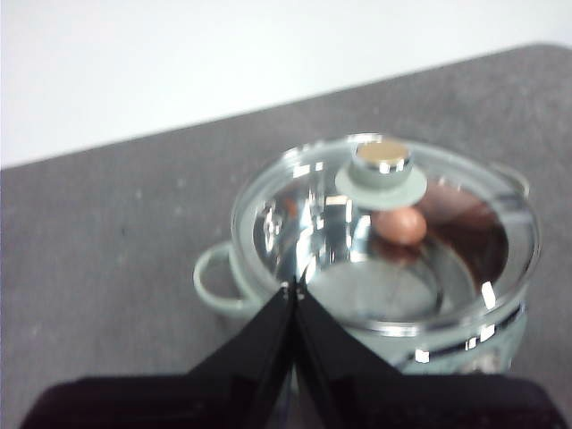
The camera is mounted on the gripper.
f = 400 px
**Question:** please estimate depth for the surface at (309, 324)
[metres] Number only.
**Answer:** 0.099

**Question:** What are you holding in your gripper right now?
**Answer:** Nothing

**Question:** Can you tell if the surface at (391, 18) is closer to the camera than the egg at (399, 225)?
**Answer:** no

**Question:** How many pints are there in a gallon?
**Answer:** Eight pints

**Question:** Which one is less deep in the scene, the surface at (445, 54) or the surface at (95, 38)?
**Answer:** surface at (95, 38)

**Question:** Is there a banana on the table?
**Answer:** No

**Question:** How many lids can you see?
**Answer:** One

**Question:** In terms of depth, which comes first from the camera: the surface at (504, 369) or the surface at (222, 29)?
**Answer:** surface at (504, 369)

